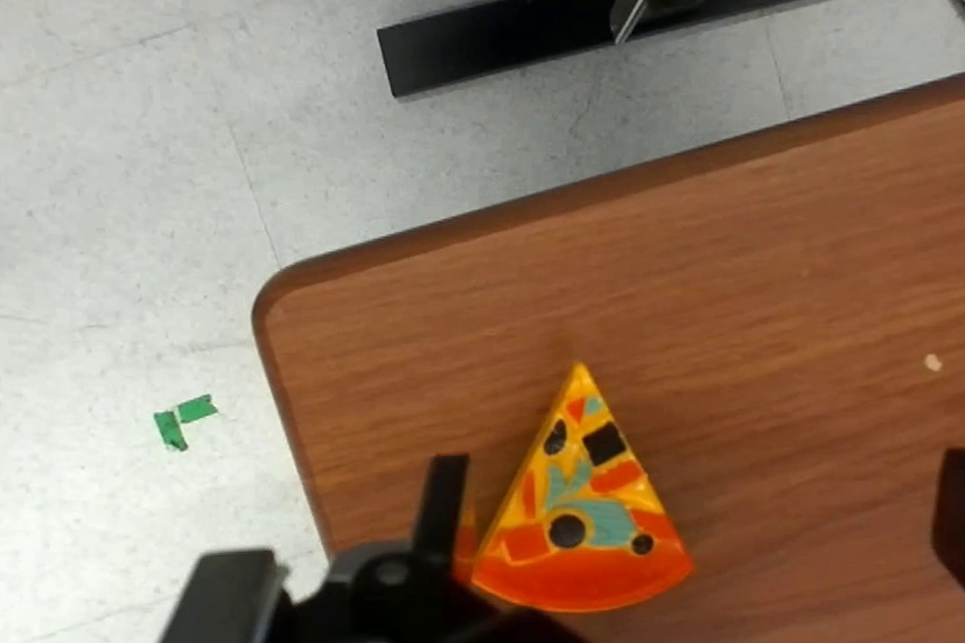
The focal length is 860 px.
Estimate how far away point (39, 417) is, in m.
1.019
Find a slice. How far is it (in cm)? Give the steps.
Location: (582, 550)
Edge pixels: (520, 470), (689, 557)
Size in pixels = √((689 - 520)² + (557 - 470)²) = 190 px
Physical size ≈ 5.7 cm
Depth = focal length · physical size / size in pixels = 860 · 5.7 / 190 = 25.8 cm
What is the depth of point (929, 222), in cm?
25.4
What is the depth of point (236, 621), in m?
0.102
